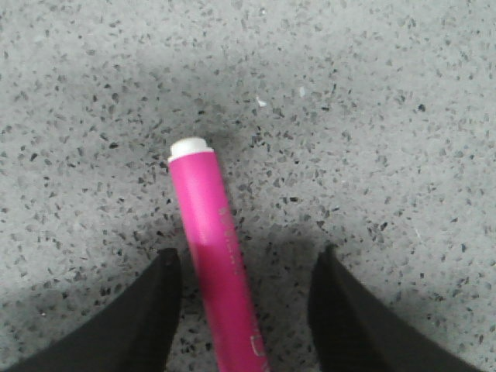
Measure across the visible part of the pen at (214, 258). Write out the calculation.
Real span ≈ 1.5 cm
Opposite edges: (194, 263), (240, 252)
Span in the image = √((240 - 194)² + (263 - 252)²) = 47 px
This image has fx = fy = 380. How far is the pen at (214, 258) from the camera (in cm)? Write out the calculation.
Depth = focal length × real span / span in the image = 380 × 1.5 / 47 = 12.1 cm
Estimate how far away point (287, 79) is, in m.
0.140
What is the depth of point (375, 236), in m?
0.137
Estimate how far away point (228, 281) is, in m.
0.116
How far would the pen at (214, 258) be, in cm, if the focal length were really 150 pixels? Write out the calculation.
Depth = focal length × real span / span in the image = 150 × 1.5 / 47 = 4.8 cm
